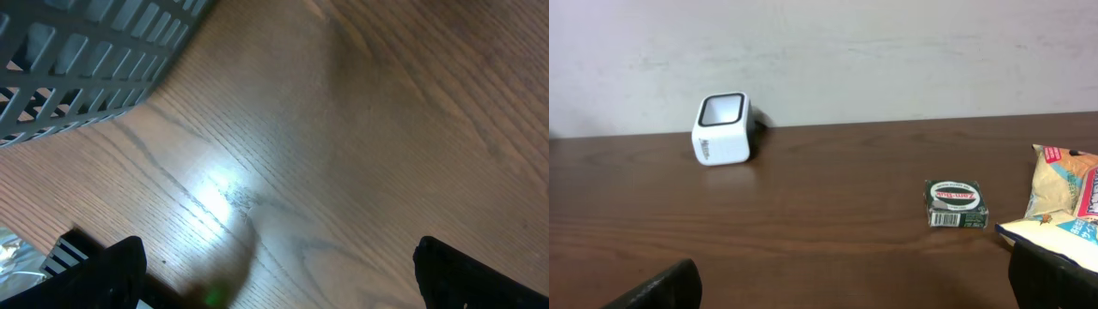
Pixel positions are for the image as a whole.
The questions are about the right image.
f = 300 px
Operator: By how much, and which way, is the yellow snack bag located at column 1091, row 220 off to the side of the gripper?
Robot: right: 21.6 cm
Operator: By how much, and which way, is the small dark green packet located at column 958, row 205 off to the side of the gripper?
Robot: right: 12.5 cm
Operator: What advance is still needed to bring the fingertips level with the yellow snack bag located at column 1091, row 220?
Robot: 15.1 cm
